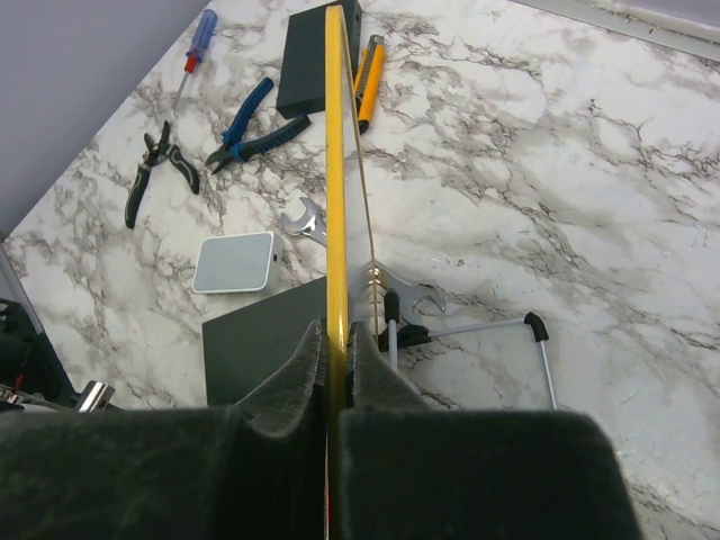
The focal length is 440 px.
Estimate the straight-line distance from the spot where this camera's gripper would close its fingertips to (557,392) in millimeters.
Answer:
274

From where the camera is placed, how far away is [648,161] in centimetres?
38.9

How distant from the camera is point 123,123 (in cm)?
71.7

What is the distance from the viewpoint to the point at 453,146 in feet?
1.538

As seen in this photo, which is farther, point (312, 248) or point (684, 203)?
point (312, 248)

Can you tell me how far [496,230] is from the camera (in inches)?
16.54

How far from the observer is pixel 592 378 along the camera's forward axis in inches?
13.77

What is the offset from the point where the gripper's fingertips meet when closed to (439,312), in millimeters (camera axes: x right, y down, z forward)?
(77, 17, 265)

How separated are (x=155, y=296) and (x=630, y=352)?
0.522 metres

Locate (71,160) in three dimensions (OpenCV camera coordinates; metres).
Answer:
(-0.517, -0.200, 0.770)

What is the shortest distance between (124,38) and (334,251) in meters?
0.798

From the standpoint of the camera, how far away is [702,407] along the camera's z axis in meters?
0.317

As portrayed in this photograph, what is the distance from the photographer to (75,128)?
0.748 meters

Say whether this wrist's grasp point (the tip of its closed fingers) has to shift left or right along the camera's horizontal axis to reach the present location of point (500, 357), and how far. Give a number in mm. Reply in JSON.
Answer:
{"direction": "right", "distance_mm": 124}

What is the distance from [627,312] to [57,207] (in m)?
0.804

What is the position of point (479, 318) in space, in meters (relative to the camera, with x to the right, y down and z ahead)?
(0.105, 0.041, 0.398)

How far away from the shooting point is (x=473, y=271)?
41.5cm

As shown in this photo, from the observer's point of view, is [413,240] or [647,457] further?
[413,240]

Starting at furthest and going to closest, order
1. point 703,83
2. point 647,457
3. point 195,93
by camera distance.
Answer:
point 195,93, point 703,83, point 647,457

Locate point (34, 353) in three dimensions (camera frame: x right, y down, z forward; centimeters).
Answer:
(-44.4, 10.8, 58.6)

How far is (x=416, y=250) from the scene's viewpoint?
444 mm

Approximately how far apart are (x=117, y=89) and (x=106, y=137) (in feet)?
0.331

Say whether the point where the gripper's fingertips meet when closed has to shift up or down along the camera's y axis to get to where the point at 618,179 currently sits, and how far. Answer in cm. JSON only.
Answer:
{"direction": "up", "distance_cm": 10.4}

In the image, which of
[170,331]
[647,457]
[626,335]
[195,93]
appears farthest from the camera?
[195,93]

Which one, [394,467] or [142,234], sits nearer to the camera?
[394,467]

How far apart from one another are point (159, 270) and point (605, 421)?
0.524 metres

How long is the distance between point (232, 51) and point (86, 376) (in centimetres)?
51.0
